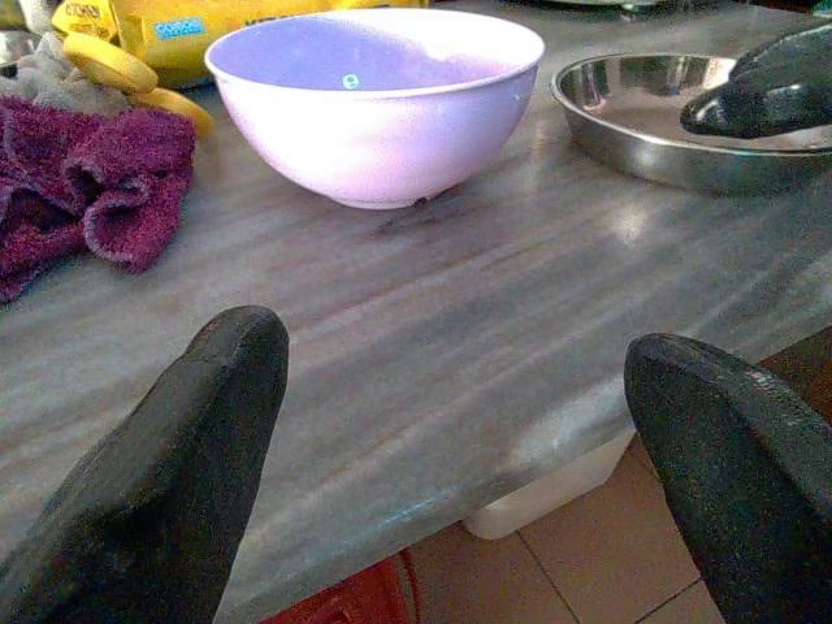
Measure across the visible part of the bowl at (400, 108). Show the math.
Physical size ≈ 11.3 cm
Endpoints: (231, 114), (527, 104)
Apparent size = √((527 - 231)² + (114 - 104)²) = 296 px
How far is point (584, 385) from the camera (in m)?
0.15
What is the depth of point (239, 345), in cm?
8.0
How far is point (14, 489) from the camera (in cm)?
13.1
